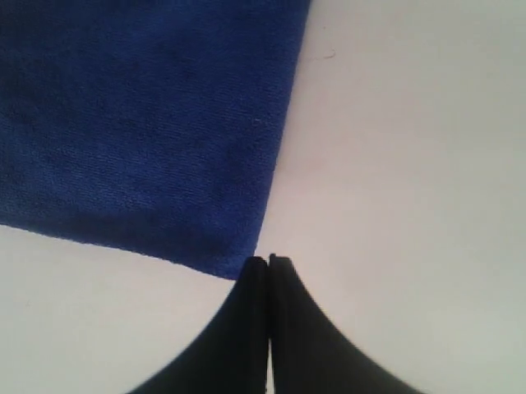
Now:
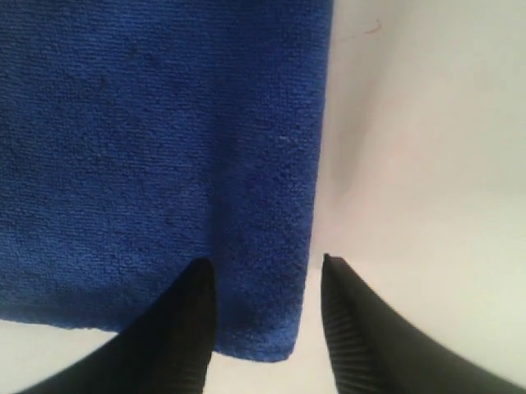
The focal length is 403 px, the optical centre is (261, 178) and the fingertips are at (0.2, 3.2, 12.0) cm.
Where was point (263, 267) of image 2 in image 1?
[232, 209]
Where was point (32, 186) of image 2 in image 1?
[72, 133]
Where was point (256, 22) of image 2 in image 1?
[248, 38]
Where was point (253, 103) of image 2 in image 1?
[240, 94]
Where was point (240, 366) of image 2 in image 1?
[204, 279]
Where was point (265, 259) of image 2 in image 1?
[234, 204]
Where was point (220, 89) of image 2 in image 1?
[218, 81]
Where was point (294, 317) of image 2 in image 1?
[250, 248]
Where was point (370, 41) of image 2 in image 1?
[326, 63]
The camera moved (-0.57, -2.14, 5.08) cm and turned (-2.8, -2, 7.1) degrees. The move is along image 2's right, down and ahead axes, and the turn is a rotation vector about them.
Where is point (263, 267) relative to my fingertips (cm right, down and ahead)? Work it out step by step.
In image 1: (232, 209)
Lens distortion: small
Corrected for the turn = (232, 209) rotated by (2.8, 2, -7.1) degrees = (249, 192)
Disparity in y = 192 - 267 = -75 px
Pixels from centre = 192 - 178 = 14 px
Depth = (focal length * move down - pixels from centre * move ahead) / disparity = (403 * (-2.14) - 14 * 5.08) / (-75) = (-862.42 - 71.12) / (-75) = -933.54 / (-75) = 12.4 cm
Right of the camera = (x - centre x) * depth / focal length = (263 - 261) * 12.4 / 403 = 0.1 cm
Down from the camera = (y - centre y) * depth / focal length = (267 - 178) * 12.4 / 403 = 2.7 cm
Offset = (right, down, depth) - fingertips = (0.1, 2.7, 12.4) - (0.2, 3.2, 12.0) = (-0.1, -0.5, 0.4) cm
If I closed now, would that point be between the fingertips? maybe
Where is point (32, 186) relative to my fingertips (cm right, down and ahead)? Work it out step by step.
In image 1: (72, 133)
Lens distortion: small
Corrected for the turn = (72, 133) rotated by (2.8, 2, -7.1) degrees = (83, 137)
Disparity in x = 83 - 32 = 51 px
Pixels from centre = 83 - 261 = -178 px
Depth = (focal length * move right - pixels from centre * move ahead) / disparity = (403 * (-0.57) - (-178) * 5.08) / 51 = (-229.71 - (-904.24)) / 51 = 674.53 / 51 = 13.2 cm
Right of the camera = (x - centre x) * depth / focal length = (32 - 261) * 13.2 / 403 = -7.5 cm
Down from the camera = (y - centre y) * depth / focal length = (186 - 178) * 13.2 / 403 = 0.3 cm
Offset = (right, down, depth) - fingertips = (-7.5, 0.3, 13.2) - (0.2, 3.2, 12.0) = (-7.7, -2.9, 1.2) cm
If I closed now, would that point be between the fingertips? no
